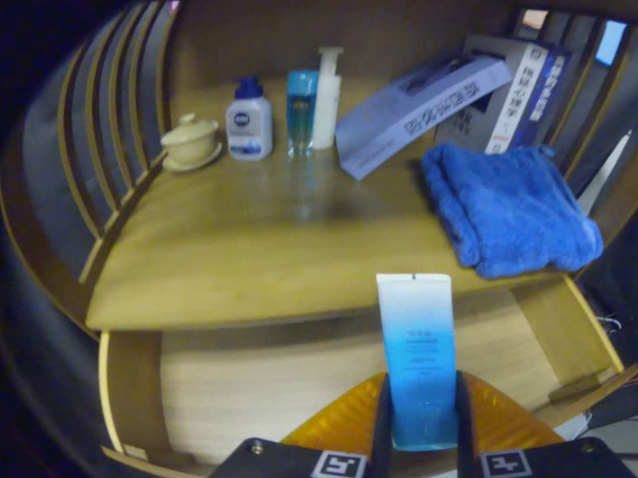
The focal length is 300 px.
what depth is the tube at (x=417, y=355) at 12.3 cm.
Find the depth of the open drawer at (x=249, y=382). 28.5 cm.
Distance of the white pump bottle at (x=327, y=98) from the lens? 36.6 cm.
How far does the camera sit from the folded blue towel at (x=510, y=211)? 22.4 cm.
What's the camera's distance to the spot at pixel (x=333, y=154)? 42.2 cm.
Find the depth of the countertop at (x=249, y=238). 29.0 cm.
Find the depth of the flat grey box at (x=420, y=112). 29.4 cm.
How far does the white pump bottle at (x=327, y=98) sit from the spot at pixel (x=370, y=183)? 15.4 cm.
